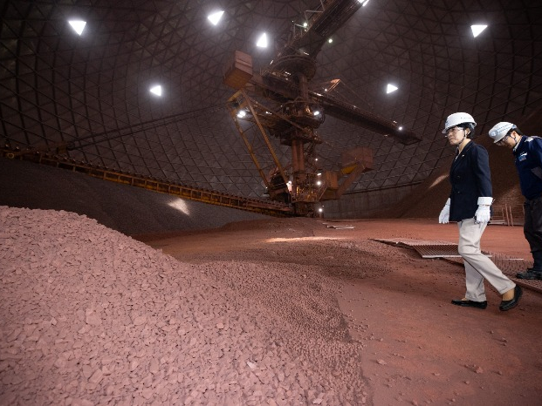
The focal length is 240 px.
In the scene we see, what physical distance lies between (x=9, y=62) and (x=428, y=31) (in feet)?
98.9

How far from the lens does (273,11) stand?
20.9m

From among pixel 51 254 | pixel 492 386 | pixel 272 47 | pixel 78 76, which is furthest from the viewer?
pixel 272 47

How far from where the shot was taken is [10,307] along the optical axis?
1.23 meters

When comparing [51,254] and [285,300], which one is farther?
[285,300]

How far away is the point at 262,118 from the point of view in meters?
15.3

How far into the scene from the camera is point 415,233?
877cm

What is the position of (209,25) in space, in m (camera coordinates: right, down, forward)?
(-5.20, -14.83, 20.29)

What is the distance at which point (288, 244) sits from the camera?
646cm

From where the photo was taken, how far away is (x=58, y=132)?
1794cm

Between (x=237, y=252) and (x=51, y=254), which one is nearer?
(x=51, y=254)

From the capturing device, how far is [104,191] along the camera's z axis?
39.1ft

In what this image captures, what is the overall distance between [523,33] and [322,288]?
24870mm

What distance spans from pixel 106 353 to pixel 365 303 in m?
2.13

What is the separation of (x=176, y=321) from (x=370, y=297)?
1.98 m

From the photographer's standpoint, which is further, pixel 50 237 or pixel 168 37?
pixel 168 37

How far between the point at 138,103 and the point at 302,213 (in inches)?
712

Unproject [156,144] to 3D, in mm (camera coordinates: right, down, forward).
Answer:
(-11031, -5654, 23319)

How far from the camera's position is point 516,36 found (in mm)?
16911

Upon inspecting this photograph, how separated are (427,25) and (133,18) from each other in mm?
22687

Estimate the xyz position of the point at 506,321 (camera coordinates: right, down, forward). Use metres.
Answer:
(1.86, 0.93, 1.93)

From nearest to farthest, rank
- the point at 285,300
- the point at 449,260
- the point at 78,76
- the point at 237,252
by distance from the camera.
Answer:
the point at 285,300
the point at 449,260
the point at 237,252
the point at 78,76

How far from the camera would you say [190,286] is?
185 centimetres
